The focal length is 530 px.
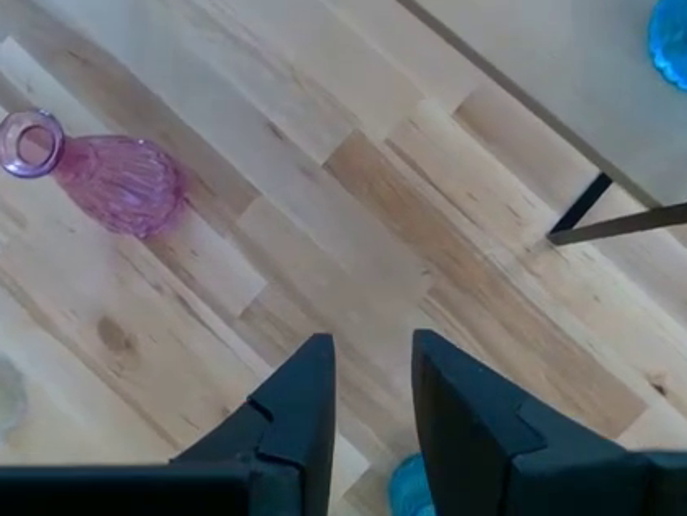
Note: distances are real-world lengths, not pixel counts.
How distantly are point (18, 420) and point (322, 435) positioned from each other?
0.406 metres

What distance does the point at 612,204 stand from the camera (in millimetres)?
385

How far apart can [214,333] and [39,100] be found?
22.4 cm

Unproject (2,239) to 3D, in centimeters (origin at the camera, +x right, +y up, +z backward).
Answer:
(-26.0, 1.4, -39.0)

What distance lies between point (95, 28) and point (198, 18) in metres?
0.080

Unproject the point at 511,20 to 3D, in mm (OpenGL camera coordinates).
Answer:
(76, 108, -244)

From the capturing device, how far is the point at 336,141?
39.0 cm

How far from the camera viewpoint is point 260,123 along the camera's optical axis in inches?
15.41

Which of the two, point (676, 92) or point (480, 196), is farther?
point (480, 196)

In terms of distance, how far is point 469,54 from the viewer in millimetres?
250

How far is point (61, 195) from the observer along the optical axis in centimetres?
39.1

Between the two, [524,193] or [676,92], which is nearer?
[676,92]

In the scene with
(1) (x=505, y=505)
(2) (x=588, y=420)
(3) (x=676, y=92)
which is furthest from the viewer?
(2) (x=588, y=420)

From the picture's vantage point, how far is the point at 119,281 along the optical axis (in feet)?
1.272

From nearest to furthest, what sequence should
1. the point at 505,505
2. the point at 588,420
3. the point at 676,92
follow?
the point at 505,505, the point at 676,92, the point at 588,420

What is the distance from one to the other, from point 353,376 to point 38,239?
10.17 inches

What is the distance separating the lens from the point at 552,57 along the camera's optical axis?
24.2 cm

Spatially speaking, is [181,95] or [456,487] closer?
[456,487]

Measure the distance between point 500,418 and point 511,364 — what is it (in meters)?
0.333

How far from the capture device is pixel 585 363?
0.381 metres

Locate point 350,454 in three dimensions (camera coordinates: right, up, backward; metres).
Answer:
(0.004, -0.142, -0.380)

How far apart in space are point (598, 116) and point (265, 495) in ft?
0.818

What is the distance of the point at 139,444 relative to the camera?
382mm
